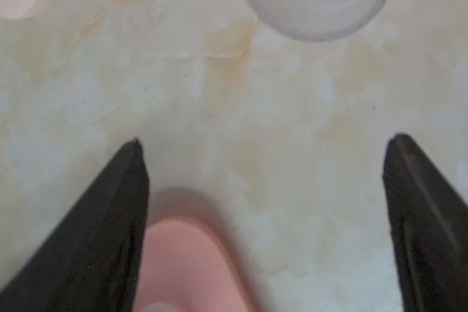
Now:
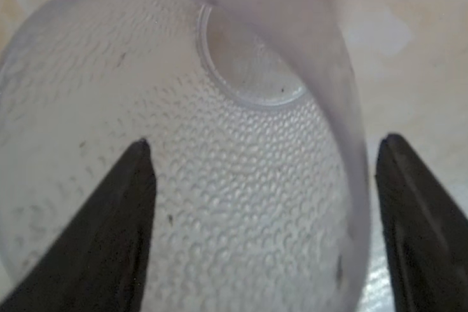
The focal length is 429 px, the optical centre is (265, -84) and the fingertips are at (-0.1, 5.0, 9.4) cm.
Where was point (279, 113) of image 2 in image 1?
[338, 1]
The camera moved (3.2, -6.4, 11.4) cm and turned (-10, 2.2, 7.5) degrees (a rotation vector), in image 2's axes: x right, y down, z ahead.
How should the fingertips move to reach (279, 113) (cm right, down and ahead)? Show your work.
In image 1: (338, 1)
Lens distortion: small
Corrected for the turn = (338, 1) rotated by (10, -2.2, -7.5) degrees = (325, -84)
Shift in y = -84 − 113 = -197 px
Pixels from centre = -84 − (-84) = 0 px
Depth = (focal length × move down − pixels from centre × move ahead) ÷ shift = (429 × (-6.4) − 0 × 11.4) ÷ (-197) = (-2745.6 − 0) ÷ (-197) = -2745.6 ÷ (-197) = 13.9 cm
Right of the camera ≈ 0.5 cm
Down from the camera ≈ 6.0 cm
Offset = (right, down, depth) − fingertips = (0.5, 6.0, 13.9) − (-0.1, 5.0, 9.4) = (0.6, 1.0, 4.5) cm
Between the fingers? no
